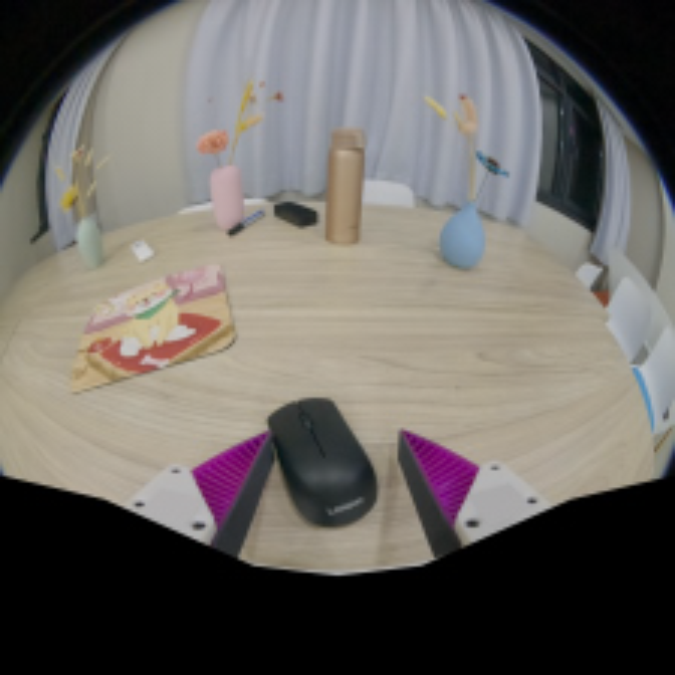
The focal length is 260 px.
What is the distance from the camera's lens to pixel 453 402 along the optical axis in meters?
0.233

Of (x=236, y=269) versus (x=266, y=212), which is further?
(x=266, y=212)

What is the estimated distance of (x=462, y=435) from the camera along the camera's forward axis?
20.7cm

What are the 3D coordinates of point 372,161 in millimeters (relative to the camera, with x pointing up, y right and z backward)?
(749, 146, -939)

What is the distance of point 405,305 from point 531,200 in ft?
4.361

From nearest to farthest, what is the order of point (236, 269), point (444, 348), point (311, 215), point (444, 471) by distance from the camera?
point (444, 471)
point (444, 348)
point (236, 269)
point (311, 215)

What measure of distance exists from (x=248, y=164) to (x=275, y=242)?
712mm

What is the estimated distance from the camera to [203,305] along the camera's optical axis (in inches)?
12.33

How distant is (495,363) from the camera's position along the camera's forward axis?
0.274m

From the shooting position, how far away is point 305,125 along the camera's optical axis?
0.737 m

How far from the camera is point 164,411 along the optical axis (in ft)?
0.661

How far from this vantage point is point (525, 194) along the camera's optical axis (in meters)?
0.954

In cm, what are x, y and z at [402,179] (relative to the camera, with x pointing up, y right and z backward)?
(69.7, 28.5, -99.4)

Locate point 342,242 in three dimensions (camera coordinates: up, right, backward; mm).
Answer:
(171, 7, -460)

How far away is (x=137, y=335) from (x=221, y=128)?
993 mm

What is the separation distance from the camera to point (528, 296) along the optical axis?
1.318 ft

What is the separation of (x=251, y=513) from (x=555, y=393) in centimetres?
34.7

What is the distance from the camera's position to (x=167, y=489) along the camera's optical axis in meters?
0.075

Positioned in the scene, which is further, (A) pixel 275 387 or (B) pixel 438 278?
(B) pixel 438 278

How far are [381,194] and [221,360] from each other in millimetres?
1024

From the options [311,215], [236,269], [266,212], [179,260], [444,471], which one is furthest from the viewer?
[266,212]

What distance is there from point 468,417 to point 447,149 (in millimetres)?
1086

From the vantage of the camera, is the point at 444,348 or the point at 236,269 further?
the point at 236,269
